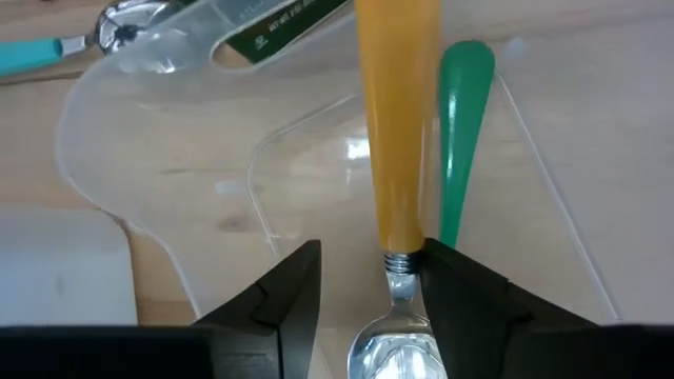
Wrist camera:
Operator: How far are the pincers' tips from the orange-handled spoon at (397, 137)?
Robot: The gap is 4 cm.
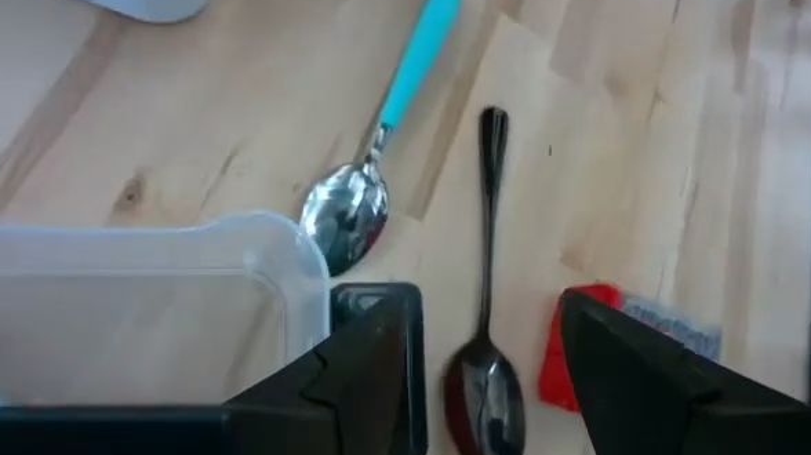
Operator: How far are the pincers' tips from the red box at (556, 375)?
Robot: The gap is 14 cm.
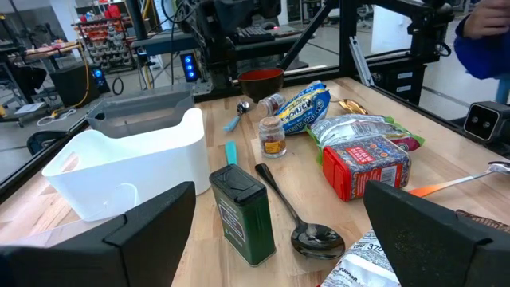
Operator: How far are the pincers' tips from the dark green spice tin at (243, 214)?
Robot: The gap is 12 cm.
